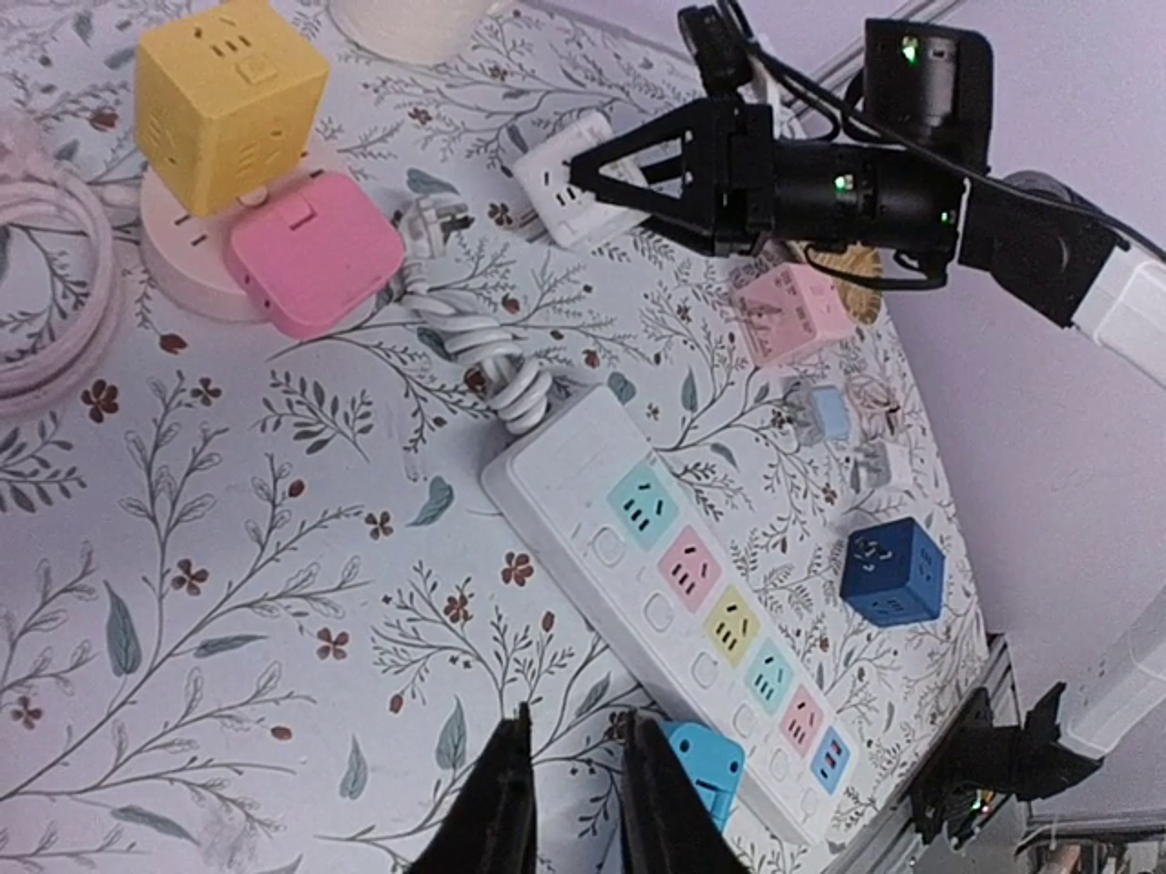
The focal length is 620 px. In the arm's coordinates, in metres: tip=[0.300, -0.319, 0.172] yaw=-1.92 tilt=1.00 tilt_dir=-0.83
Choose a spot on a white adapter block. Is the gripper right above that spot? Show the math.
White adapter block: at (184, 246)
Spot straight below the gripper: (579, 742)
Gap right in the image ≈ -0.095 m
Gap up in the image ≈ 0.158 m
Image right, in the arm's axes = (cos(yaw), sin(yaw)) = (cos(-1.92), sin(-1.92)) = (-0.342, -0.940)
Image up, in the arm's axes = (-sin(yaw), cos(yaw)) = (0.940, -0.342)
Move = gap right × image right + gap up × image up = -0.095 × (-0.342, -0.940) + 0.158 × (0.940, -0.342) = (0.181, 0.035) m
New position = tip + move = (0.300, -0.319) + (0.181, 0.035) = (0.481, -0.284) m
Distance to move = √(0.181² + 0.035²) = 0.184 m
Lined up (within 0.02 m)? 0.184 ≥ 0.02, so no
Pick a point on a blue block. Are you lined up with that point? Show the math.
Blue block: at (893, 574)
Spot straight below the gripper: (579, 742)
Gap right in the image ≈ 0.353 m
Gap up in the image ≈ 0.067 m
Image right, in the arm's axes = (cos(yaw), sin(yaw)) = (cos(-1.92), sin(-1.92)) = (-0.342, -0.940)
Image up, in the arm's axes = (-sin(yaw), cos(yaw)) = (0.940, -0.342)
Move = gap right × image right + gap up × image up = 0.353 × (-0.342, -0.940) + 0.067 × (0.940, -0.342) = (-0.058, -0.355) m
New position = tip + move = (0.300, -0.319) + (-0.058, -0.355) = (0.242, -0.674) m
Distance to move = √((-0.058)² + (-0.355)²) = 0.360 m
Lined up (within 0.02 m)? 0.360 ≥ 0.02, so no
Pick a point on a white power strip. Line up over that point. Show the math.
White power strip: at (580, 487)
Spot straight below the gripper: (579, 742)
Gap right in the image ≈ 0.095 m
Gap up in the image ≈ 0.095 m
Image right, in the arm's axes = (cos(yaw), sin(yaw)) = (cos(-1.92), sin(-1.92)) = (-0.342, -0.940)
Image up, in the arm's axes = (-sin(yaw), cos(yaw)) = (0.940, -0.342)
Move = gap right × image right + gap up × image up = 0.095 × (-0.342, -0.940) + 0.095 × (0.940, -0.342) = (0.057, -0.122) m
New position = tip + move = (0.300, -0.319) + (0.057, -0.122) = (0.357, -0.441) m
Distance to move = √(0.057² + (-0.122)²) = 0.135 m
Lined up before moving (within 0.02 m)? 0.135 ≥ 0.02, so no
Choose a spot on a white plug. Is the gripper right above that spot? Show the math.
White plug: at (580, 223)
Spot straight below the gripper: (579, 742)
Gap right in the image ≈ 0.089 m
Gap up in the image ≈ 0.240 m
Image right, in the arm's axes = (cos(yaw), sin(yaw)) = (cos(-1.92), sin(-1.92)) = (-0.342, -0.940)
Image up, in the arm's axes = (-sin(yaw), cos(yaw)) = (0.940, -0.342)
Move = gap right × image right + gap up × image up = 0.089 × (-0.342, -0.940) + 0.240 × (0.940, -0.342) = (0.195, -0.166) m
New position = tip + move = (0.300, -0.319) + (0.195, -0.166) = (0.495, -0.485) m
Distance to move = √(0.195² + (-0.166)²) = 0.256 m
Lined up (within 0.02 m)? 0.256 ≥ 0.02, so no
